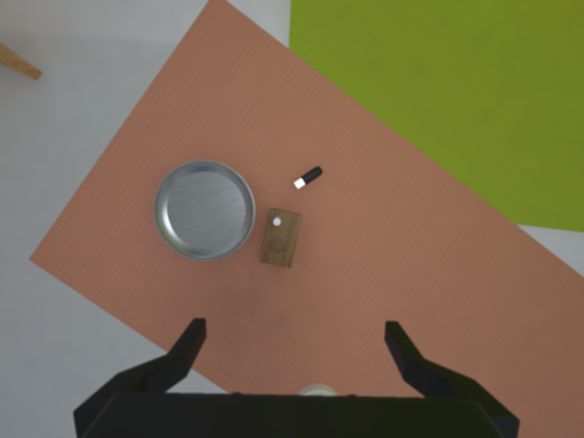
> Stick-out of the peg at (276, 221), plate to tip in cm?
4.8 cm
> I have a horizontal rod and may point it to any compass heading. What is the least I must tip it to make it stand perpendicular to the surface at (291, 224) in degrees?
90°
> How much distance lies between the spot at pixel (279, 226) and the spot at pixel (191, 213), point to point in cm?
15.7 cm
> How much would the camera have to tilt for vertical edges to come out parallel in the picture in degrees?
85°
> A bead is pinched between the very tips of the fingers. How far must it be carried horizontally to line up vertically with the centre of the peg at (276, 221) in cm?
3.4 cm
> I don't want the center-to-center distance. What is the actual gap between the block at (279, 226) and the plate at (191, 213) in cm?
2.3 cm
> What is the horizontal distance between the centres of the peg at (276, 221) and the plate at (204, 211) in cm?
12.3 cm
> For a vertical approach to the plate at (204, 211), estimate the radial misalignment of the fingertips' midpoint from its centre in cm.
14.3 cm
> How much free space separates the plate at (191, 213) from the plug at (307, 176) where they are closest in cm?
7.4 cm
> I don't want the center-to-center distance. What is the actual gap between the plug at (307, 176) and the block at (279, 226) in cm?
4.1 cm
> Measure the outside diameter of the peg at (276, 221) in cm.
1.1 cm
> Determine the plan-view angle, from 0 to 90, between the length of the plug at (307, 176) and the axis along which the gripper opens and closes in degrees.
34°
